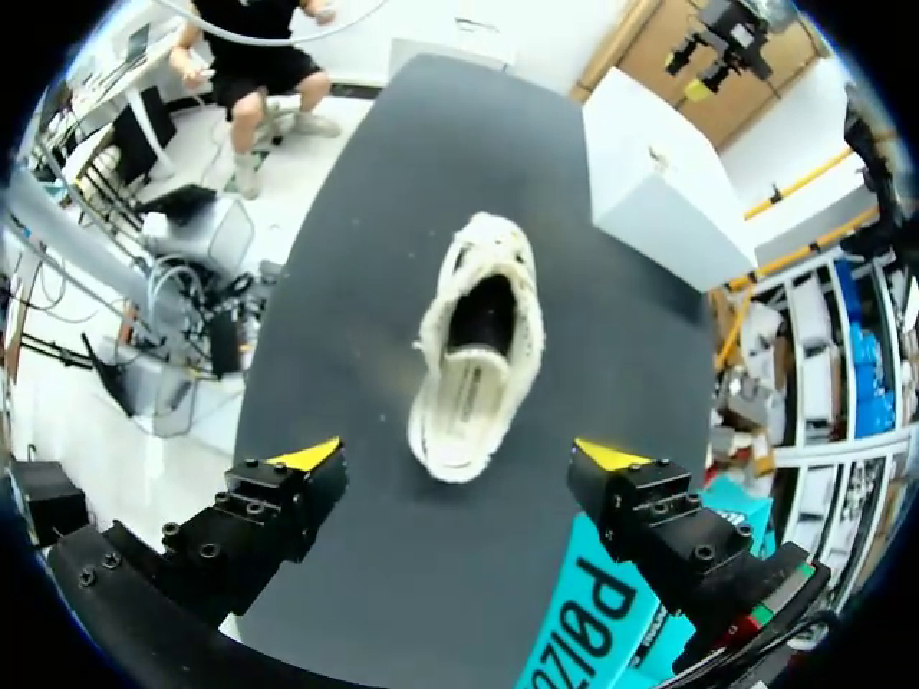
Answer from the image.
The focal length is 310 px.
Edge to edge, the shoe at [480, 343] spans 9.3cm.
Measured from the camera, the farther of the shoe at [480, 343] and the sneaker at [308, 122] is the sneaker.
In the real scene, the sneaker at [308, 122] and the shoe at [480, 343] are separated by 159.9cm, point to point.
